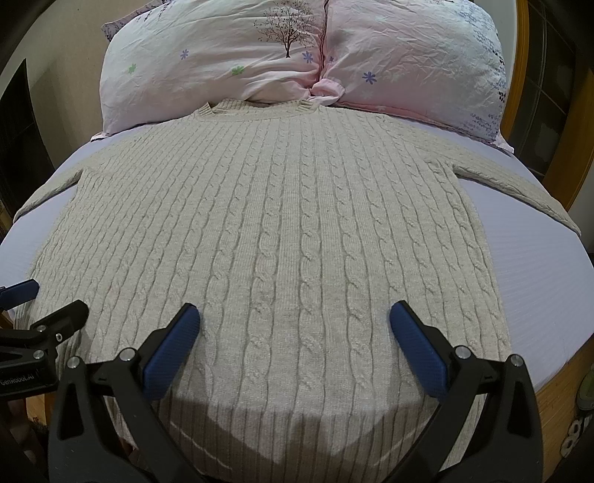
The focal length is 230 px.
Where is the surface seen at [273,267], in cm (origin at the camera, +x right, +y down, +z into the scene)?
(-1.4, 1.5, 14.5)

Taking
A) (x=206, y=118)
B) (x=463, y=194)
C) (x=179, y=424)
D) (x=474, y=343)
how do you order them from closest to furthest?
(x=179, y=424) → (x=474, y=343) → (x=463, y=194) → (x=206, y=118)

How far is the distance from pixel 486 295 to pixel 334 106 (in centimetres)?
44.6

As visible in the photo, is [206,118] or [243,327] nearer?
[243,327]

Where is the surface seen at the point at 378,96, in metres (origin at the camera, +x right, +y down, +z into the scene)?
(0.172, -0.306, 0.378)

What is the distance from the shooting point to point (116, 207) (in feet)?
0.618

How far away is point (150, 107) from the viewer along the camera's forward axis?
1.217ft

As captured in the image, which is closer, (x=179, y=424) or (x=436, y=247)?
(x=179, y=424)

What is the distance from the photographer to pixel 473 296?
12.4cm

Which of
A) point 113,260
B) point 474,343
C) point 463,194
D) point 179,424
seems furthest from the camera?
point 463,194

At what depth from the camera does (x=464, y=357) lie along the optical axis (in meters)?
0.062

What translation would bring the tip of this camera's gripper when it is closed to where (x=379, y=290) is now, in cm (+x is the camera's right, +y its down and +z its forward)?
(5.1, -0.8, 0.4)

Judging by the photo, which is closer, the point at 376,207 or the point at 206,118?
the point at 376,207

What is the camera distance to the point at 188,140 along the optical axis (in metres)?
0.278

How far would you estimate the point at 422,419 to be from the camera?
81 mm

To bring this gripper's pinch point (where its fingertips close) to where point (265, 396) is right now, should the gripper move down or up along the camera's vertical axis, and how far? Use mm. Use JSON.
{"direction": "down", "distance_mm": 39}

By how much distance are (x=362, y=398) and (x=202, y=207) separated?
18.0 cm

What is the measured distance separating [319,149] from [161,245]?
0.635 feet

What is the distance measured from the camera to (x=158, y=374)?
0.067 m

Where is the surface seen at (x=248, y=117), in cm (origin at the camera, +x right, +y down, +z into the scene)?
(-7.7, -20.7, 32.7)

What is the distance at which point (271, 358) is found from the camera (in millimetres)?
108

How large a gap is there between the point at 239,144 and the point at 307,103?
0.652 feet

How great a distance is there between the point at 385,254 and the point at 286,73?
1.363 ft

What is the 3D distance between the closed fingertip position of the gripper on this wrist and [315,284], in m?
0.018

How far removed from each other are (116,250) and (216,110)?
334mm

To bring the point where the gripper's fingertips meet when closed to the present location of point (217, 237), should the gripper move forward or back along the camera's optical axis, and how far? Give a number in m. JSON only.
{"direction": "forward", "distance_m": 0.031}

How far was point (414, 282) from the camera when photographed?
0.136m
